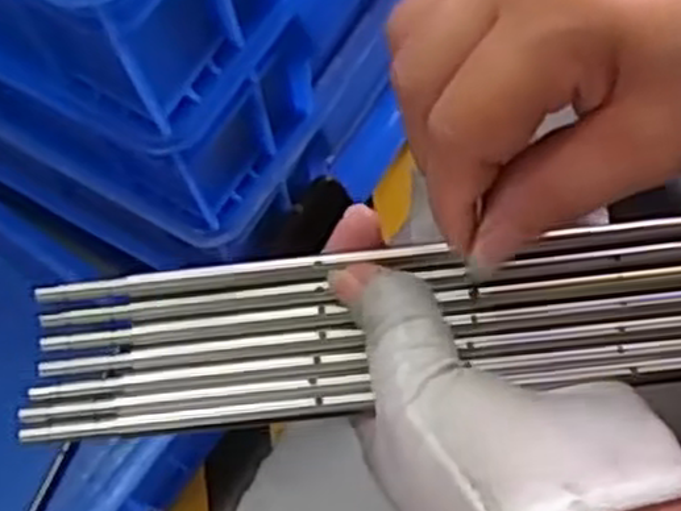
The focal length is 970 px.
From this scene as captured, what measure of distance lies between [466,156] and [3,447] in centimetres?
55.4

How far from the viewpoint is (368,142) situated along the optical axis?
0.636 metres

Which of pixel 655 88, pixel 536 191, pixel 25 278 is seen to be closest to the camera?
pixel 655 88

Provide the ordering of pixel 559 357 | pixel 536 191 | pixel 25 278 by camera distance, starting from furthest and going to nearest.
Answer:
pixel 25 278 → pixel 559 357 → pixel 536 191

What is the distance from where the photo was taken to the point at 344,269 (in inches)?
11.72

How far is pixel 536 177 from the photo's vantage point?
25.7 centimetres

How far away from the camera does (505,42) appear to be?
0.236 m

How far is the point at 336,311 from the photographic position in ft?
1.007

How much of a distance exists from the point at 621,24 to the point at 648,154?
3.4cm

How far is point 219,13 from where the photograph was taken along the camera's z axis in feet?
1.349

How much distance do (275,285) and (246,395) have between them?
0.037 metres

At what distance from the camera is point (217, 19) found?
0.413 meters

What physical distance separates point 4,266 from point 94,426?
1.574 feet

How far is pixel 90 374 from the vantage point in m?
0.304

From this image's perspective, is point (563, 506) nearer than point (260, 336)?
Yes

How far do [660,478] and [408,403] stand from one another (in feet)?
0.220

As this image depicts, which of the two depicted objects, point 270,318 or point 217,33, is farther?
point 217,33

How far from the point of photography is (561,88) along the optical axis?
0.234m

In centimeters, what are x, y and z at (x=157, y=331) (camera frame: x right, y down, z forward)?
(-5.8, 2.4, 30.8)

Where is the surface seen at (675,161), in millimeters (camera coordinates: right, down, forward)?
(84, -24, 241)

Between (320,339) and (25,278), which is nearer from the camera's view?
(320,339)

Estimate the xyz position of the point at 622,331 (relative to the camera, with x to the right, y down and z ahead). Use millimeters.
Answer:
(89, 24, 302)

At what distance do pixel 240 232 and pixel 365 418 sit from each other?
0.239 metres
